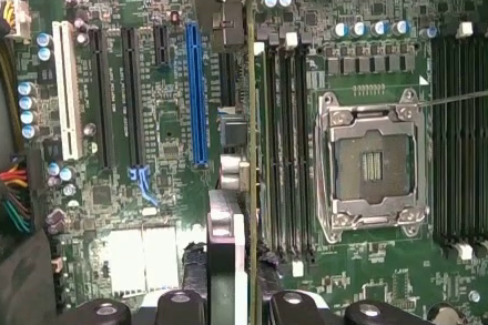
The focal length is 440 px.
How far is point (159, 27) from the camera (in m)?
0.276
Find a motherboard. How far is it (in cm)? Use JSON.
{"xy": [372, 31], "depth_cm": 28.7}
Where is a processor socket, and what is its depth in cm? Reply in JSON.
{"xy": [369, 146], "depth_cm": 29.3}
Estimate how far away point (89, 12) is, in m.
0.279
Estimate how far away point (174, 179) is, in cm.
29.1
